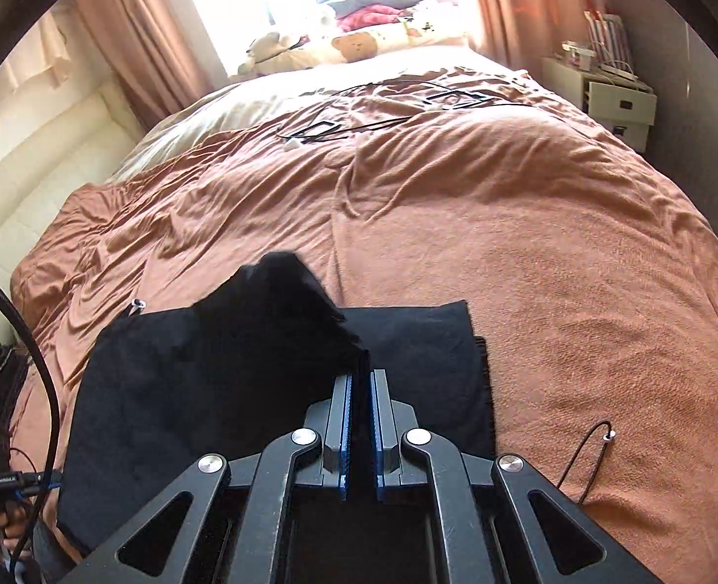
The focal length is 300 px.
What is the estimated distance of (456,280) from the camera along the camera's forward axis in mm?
241

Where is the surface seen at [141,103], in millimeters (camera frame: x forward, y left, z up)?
(1013, 1041, 921)

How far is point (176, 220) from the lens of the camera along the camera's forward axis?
46.5cm

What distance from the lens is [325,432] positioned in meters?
0.082

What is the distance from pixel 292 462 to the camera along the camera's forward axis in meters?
0.067

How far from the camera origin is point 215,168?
58.2 cm

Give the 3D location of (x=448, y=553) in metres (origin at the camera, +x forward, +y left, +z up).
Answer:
(0.040, -0.016, -0.048)

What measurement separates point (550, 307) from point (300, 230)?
0.872 feet

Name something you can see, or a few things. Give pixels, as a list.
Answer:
- white nightstand (614,100)
- pants (167,385)

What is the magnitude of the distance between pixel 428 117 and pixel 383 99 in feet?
0.428

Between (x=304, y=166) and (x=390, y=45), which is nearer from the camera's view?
(x=304, y=166)

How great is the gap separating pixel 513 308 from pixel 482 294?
0.027m

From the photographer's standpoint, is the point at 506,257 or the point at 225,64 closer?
the point at 506,257

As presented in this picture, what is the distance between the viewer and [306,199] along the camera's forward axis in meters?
0.374

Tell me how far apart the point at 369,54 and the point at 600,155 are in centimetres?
113.4

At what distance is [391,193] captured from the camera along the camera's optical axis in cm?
33.7

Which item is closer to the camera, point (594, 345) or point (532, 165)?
point (594, 345)

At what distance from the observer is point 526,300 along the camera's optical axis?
0.209m
